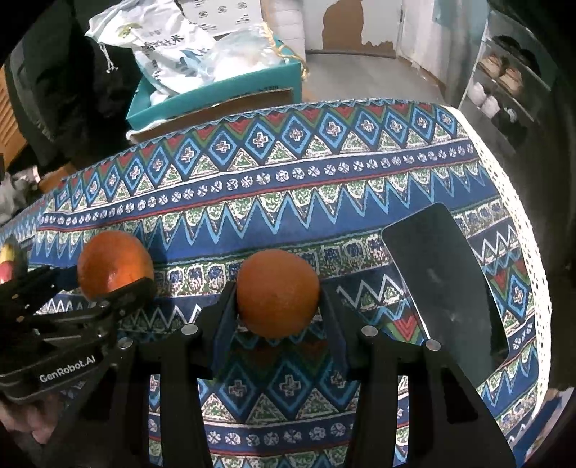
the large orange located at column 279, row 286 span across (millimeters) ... 39
